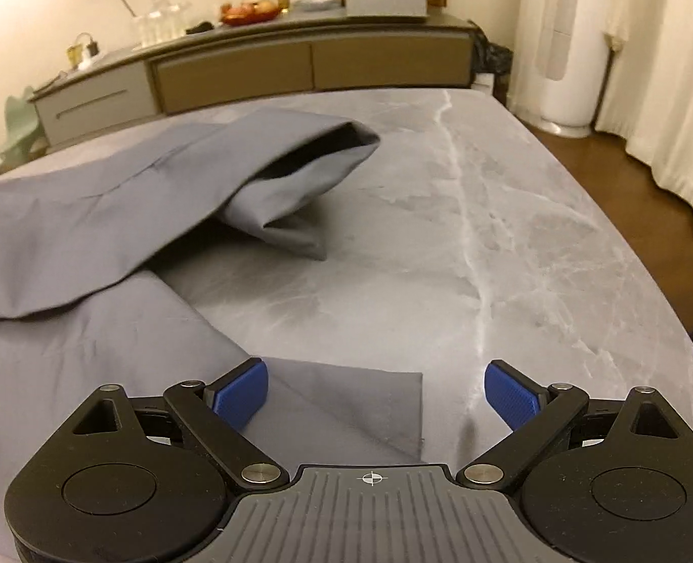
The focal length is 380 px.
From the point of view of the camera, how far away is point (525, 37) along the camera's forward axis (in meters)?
1.171

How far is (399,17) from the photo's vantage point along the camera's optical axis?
1053mm

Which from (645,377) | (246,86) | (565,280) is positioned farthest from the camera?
(246,86)

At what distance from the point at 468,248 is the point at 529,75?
4.805 ft

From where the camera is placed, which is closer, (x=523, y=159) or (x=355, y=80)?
(x=523, y=159)

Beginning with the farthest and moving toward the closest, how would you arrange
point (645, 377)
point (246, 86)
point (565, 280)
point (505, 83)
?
point (505, 83) > point (246, 86) > point (565, 280) > point (645, 377)

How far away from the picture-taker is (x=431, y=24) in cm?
104.2

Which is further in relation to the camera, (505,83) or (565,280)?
(505,83)

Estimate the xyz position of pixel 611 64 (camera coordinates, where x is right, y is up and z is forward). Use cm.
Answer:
(107.0, 91.7, 107.3)

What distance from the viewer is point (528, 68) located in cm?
123.6

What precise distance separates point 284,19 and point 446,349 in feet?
4.290

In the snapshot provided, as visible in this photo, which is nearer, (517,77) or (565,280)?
(565,280)

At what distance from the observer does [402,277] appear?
0.230 meters

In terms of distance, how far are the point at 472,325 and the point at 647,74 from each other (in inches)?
61.01

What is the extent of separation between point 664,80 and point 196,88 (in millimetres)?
1726

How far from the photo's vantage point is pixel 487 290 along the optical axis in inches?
8.59

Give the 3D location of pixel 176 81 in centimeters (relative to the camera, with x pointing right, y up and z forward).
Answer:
(-61.1, 70.2, 109.8)

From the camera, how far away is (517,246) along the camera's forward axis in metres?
0.241

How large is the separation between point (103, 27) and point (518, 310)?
6.227 feet

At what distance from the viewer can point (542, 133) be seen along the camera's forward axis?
53.50 inches

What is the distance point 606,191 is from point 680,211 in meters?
0.383

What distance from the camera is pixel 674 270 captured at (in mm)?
847

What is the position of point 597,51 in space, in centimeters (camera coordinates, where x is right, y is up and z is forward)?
(94.7, 90.7, 101.2)
